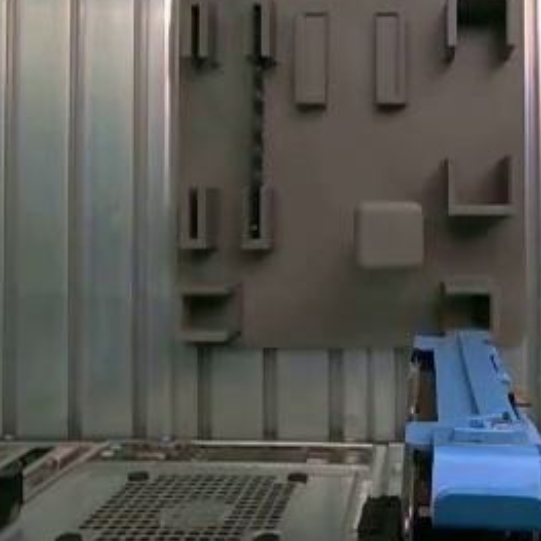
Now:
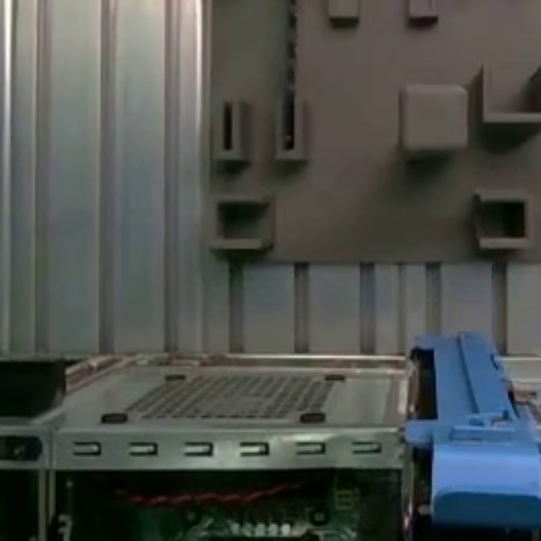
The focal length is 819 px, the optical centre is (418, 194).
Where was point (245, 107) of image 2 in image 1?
[212, 194]
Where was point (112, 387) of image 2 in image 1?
[73, 489]
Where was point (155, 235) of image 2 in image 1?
[123, 319]
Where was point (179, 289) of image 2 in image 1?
[148, 373]
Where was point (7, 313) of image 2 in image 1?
out of view
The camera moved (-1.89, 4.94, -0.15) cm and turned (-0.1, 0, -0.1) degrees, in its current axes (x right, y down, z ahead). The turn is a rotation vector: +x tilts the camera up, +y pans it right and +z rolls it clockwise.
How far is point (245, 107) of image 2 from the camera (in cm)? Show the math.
Match in image 1: (212, 194)
Lens distortion: small
Corrected for the turn = (212, 194) rotated by (0.1, 0, 0.1) degrees = (212, 192)
Disparity in y = 192 - 107 = 85 px
Pixels from centre = 192 - 194 = -2 px
Depth = (focal length × move down - pixels from centre × move ahead) / disparity = (819 × 4.94 - (-2) × (-0.15)) / 85 = (4045.86 - 0.3) / 85 = 4045.56 / 85 = 47.6 cm
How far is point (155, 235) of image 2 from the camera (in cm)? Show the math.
Match in image 1: (123, 319)
Lens distortion: small
Corrected for the turn = (123, 319) rotated by (0.1, 0, 0.1) degrees = (123, 317)
Disparity in y = 317 - 235 = 82 px
Pixels from centre = 317 - 194 = 123 px
Depth = (focal length × move down - pixels from centre × move ahead) / disparity = (819 × 4.94 - 123 × (-0.15)) / 82 = (4045.86 - (-18.45)) / 82 = 4064.31 / 82 = 49.6 cm
